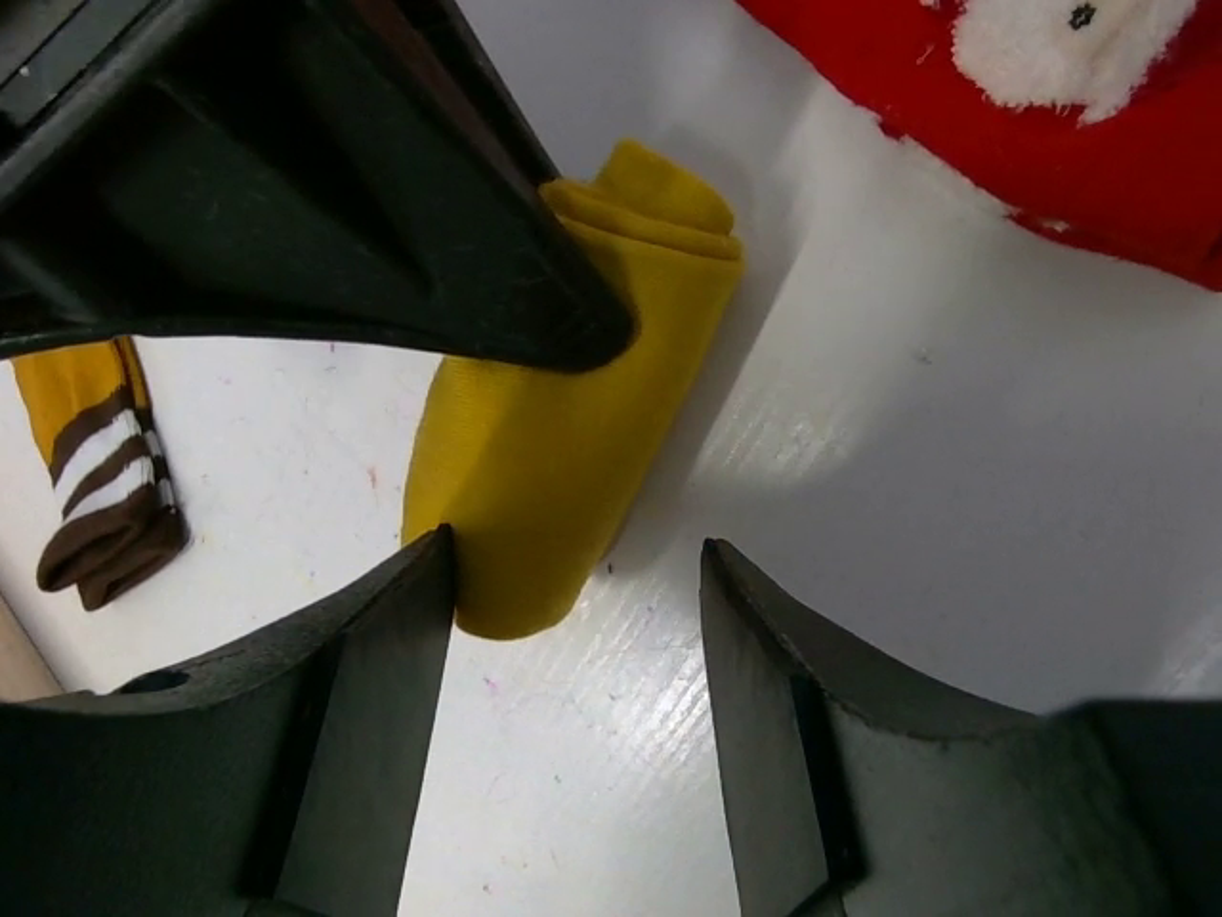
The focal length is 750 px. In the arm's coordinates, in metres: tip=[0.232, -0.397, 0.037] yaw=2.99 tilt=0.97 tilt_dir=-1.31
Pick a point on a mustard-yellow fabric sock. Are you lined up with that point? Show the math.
Mustard-yellow fabric sock: pixel (531, 459)
Spot straight below the gripper: (578, 552)
Error right in the picture ~ -0.003 m
Error up in the picture ~ 0.019 m
Picture right, in the arm's axes = (cos(yaw), sin(yaw)) = (cos(2.99), sin(2.99)) = (-0.989, 0.151)
Picture up, in the arm's axes = (-sin(yaw), cos(yaw)) = (-0.151, -0.989)
Move = error right * picture right + error up * picture up = -0.003 * (-0.989, 0.151) + 0.019 * (-0.151, -0.989) = (0.000, -0.019) m
Target = tip + move = (0.232, -0.397) + (0.000, -0.019) = (0.232, -0.416) m
Length of the move = sqrt(0.000**2 + (-0.019)**2) = 0.019 m
Lined up (within 0.02 m)? 0.019 < 0.02, so yes
